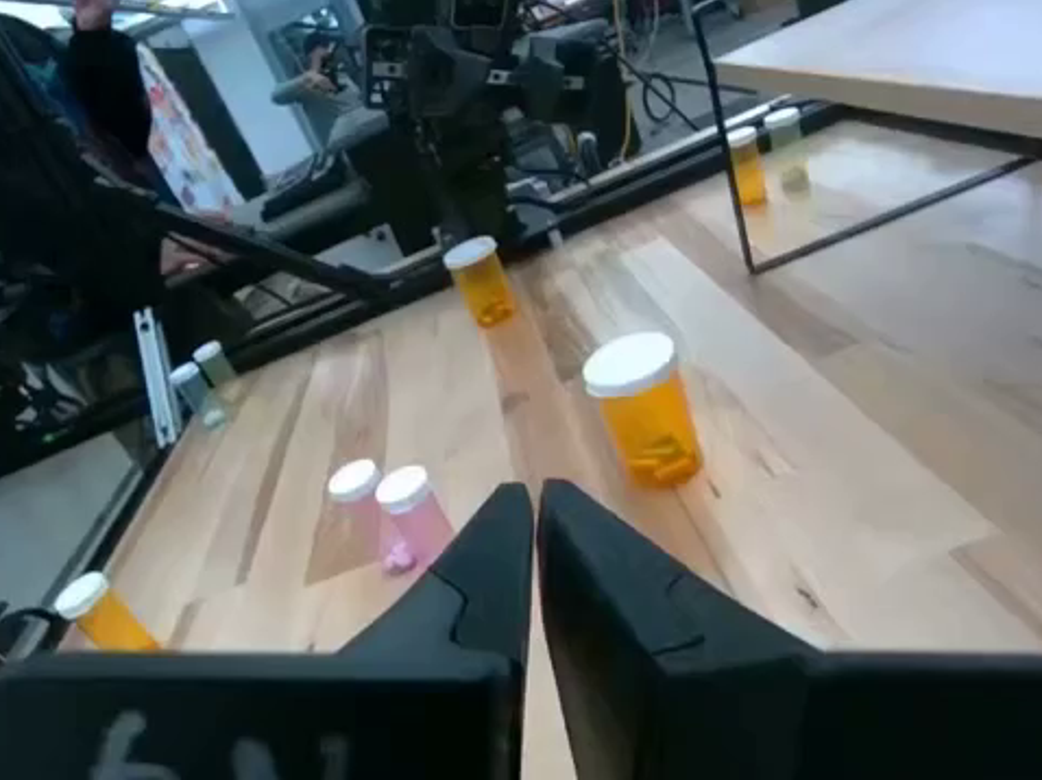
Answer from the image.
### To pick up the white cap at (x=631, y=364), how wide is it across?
approximately 4.0 cm

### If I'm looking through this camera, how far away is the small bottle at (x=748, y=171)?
approximately 55.0 cm

